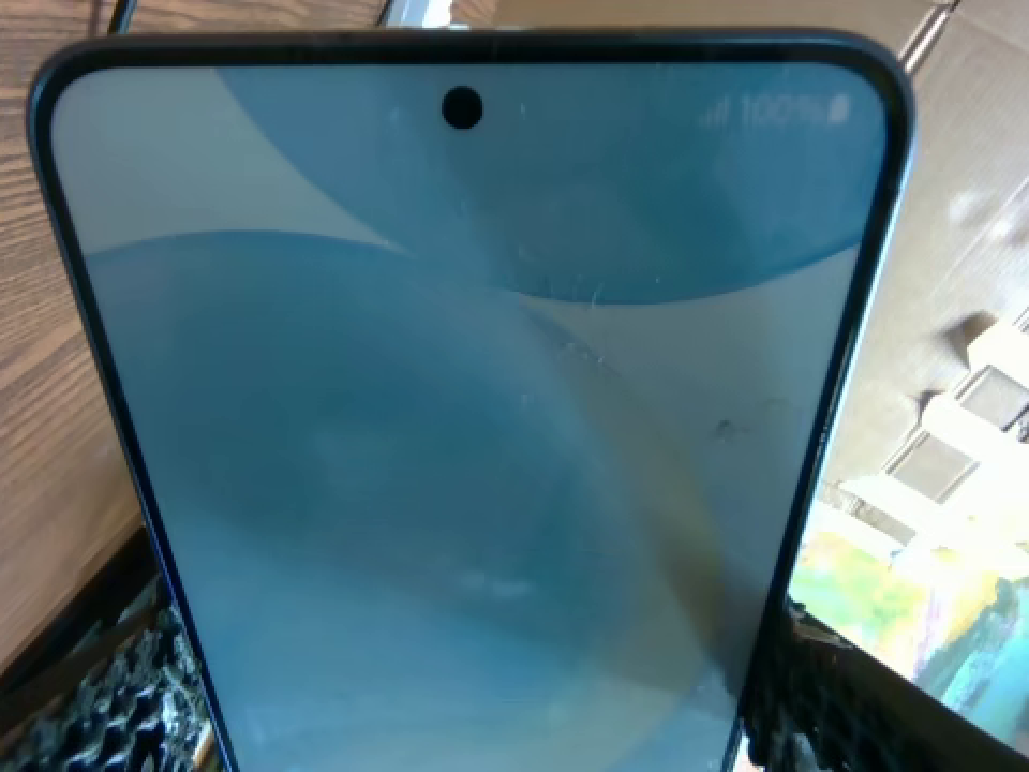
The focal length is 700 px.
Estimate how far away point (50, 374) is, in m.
0.266
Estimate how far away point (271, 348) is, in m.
0.068
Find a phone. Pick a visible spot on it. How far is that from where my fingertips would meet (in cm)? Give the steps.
Where the fingertips would meet: at (479, 633), depth: about 9.5 cm
Phone: at (472, 260), depth: about 6.4 cm
Ahead = object depth - fingertip depth = 6.4 - 9.5 = -3.1 cm
Right of the fingertips: about 0.0 cm
Down from the fingertips: about -4.5 cm
Distance = sqrt(ahead^2 + right^2 + down^2) = sqrt((-3.1)^2 + 0.0^2 + (-4.5)^2) = 5.5 cm
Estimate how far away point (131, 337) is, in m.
0.068
